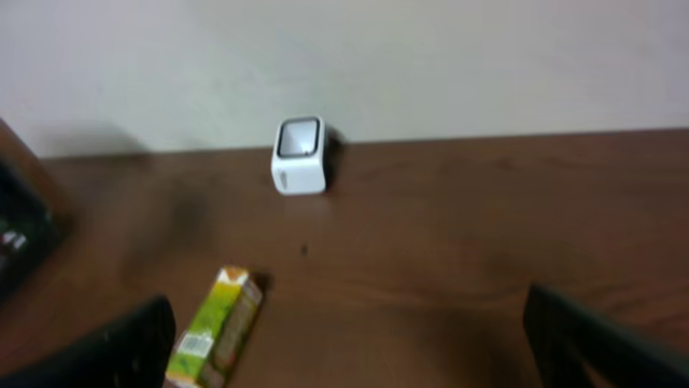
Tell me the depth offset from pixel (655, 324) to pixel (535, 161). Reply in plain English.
The gap is 0.207 meters.
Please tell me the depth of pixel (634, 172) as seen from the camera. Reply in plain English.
I'd say 0.502 meters.
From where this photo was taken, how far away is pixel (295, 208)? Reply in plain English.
The depth is 0.581 meters.
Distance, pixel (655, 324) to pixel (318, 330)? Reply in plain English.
Just about 0.353 meters.
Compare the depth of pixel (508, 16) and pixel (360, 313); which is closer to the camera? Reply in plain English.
Going with pixel (360, 313).
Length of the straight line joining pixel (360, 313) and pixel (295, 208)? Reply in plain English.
My estimate is 0.222 meters.
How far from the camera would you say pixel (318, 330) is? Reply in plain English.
Roughly 0.415 meters from the viewpoint.
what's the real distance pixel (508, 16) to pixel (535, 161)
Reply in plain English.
~0.223 meters
